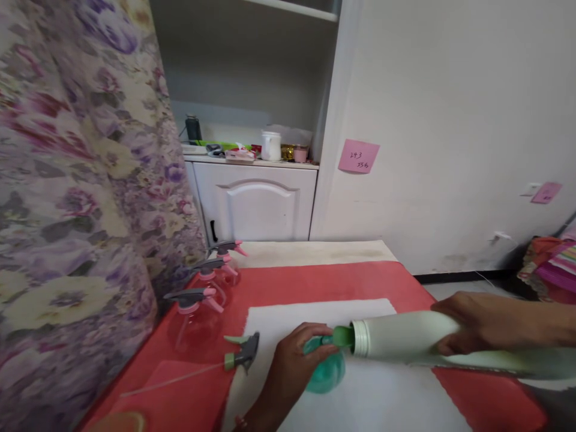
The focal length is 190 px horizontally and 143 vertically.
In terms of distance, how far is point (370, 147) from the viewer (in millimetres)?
669

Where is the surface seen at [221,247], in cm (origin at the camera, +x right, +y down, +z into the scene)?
(-16.7, 10.6, 54.2)

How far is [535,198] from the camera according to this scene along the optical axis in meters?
0.818

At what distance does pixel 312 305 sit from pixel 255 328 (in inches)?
5.61

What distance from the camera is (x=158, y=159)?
1.770 ft

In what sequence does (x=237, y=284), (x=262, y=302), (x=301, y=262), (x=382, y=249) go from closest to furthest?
(x=262, y=302)
(x=237, y=284)
(x=301, y=262)
(x=382, y=249)

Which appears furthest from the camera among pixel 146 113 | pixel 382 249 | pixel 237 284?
pixel 382 249

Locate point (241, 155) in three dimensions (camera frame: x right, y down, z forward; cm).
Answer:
(-14.6, -26.4, 67.1)

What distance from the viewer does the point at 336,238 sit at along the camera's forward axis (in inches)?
34.79

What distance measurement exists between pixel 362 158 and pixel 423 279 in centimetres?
135.1

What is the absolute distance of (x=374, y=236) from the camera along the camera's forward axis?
2.936 feet

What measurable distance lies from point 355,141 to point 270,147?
0.303m

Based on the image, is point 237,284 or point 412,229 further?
point 412,229

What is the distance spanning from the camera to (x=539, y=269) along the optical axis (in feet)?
2.838

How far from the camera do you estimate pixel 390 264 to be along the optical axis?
0.707 m

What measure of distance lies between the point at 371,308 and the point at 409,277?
263 mm

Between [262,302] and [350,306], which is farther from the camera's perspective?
[262,302]

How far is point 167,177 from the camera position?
59.2 cm

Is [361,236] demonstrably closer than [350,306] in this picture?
No

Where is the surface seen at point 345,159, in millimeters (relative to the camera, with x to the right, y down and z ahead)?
(214, -276, 687)

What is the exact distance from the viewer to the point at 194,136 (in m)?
0.855

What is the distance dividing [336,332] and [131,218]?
0.573 meters

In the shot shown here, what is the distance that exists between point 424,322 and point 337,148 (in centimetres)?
66.2
